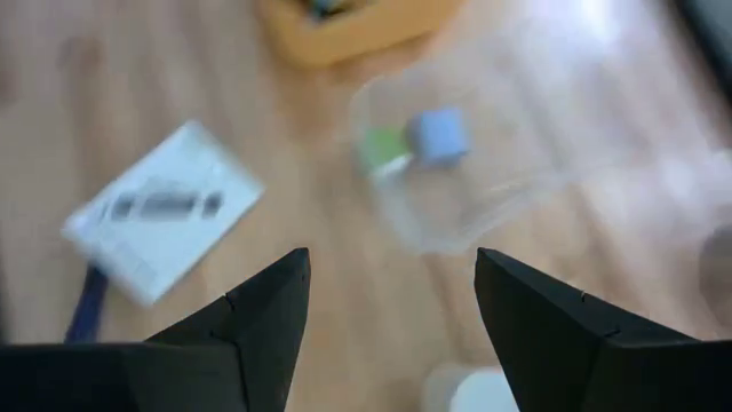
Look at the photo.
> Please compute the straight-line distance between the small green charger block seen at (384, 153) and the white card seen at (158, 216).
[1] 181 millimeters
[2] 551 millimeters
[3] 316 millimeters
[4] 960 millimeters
1
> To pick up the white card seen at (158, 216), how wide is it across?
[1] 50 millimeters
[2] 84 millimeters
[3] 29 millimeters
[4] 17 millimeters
2
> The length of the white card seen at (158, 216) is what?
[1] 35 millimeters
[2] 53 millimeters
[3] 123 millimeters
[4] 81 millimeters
3
